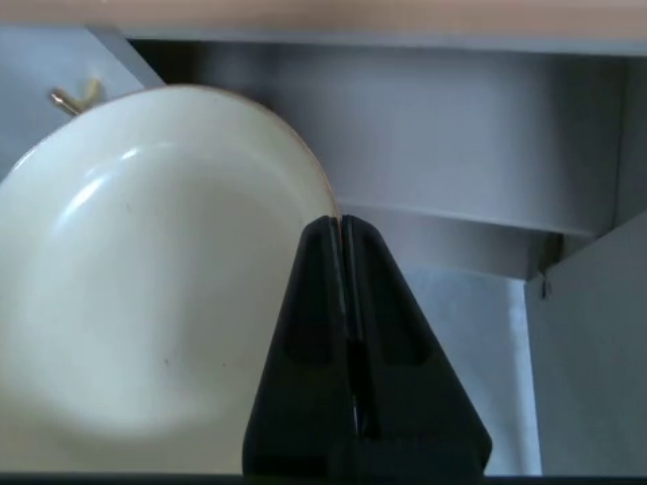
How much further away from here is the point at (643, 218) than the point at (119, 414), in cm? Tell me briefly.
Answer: Something like 19.2cm.
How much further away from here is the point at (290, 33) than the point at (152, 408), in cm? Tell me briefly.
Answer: Something like 3.1cm.
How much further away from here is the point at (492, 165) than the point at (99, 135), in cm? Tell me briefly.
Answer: Something like 34.9cm.
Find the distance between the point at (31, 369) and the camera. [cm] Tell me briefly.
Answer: It's roughly 16.3cm from the lens.
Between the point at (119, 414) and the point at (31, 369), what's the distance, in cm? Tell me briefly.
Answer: Looks like 3.8cm.
